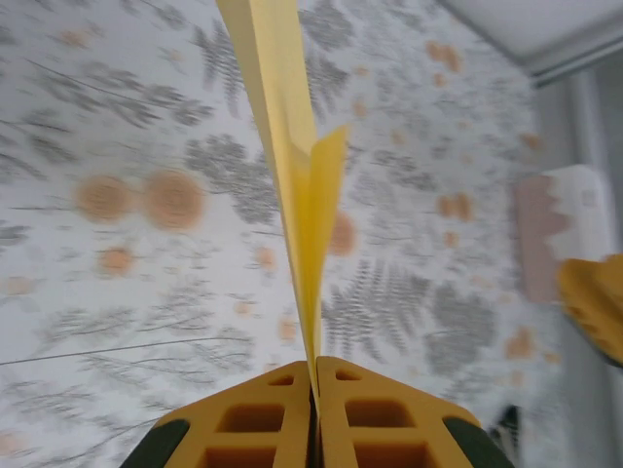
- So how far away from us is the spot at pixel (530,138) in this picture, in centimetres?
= 63.5
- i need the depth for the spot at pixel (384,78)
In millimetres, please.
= 413
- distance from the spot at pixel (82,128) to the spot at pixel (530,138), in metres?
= 0.658
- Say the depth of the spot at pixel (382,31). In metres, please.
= 0.421
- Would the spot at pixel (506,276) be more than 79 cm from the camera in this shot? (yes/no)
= no
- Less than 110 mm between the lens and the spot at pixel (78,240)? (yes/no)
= no
